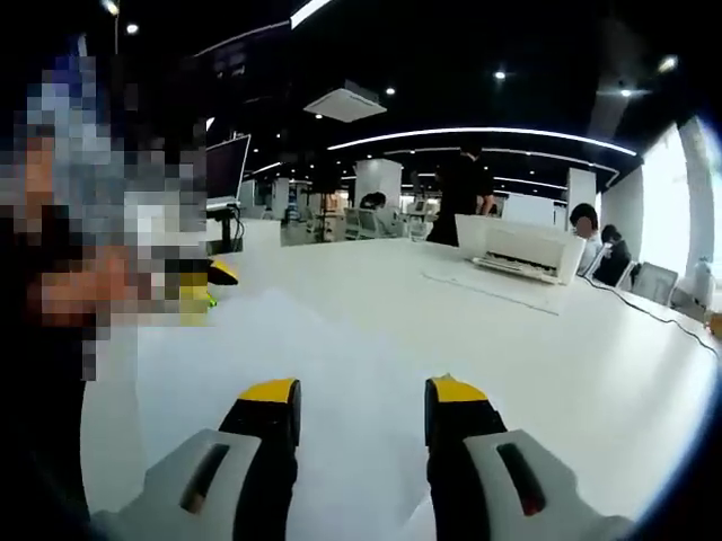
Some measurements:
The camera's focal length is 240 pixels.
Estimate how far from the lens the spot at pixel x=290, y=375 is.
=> 16.8 centimetres.
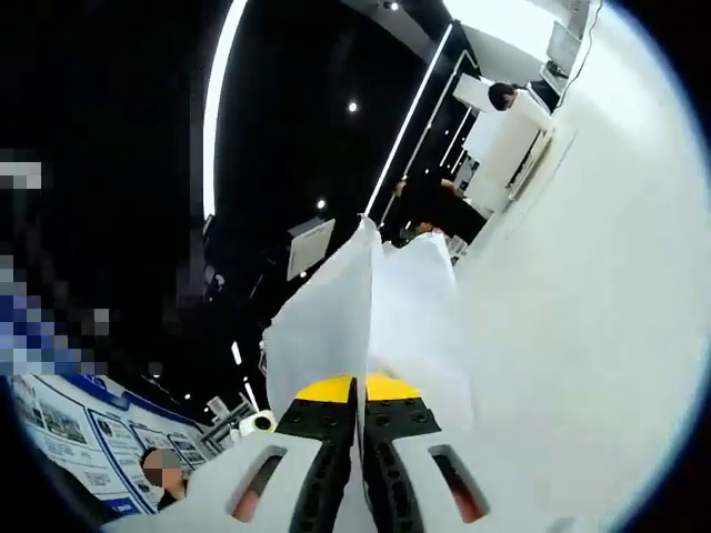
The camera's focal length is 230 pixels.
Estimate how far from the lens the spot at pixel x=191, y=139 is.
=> 147.2 centimetres.
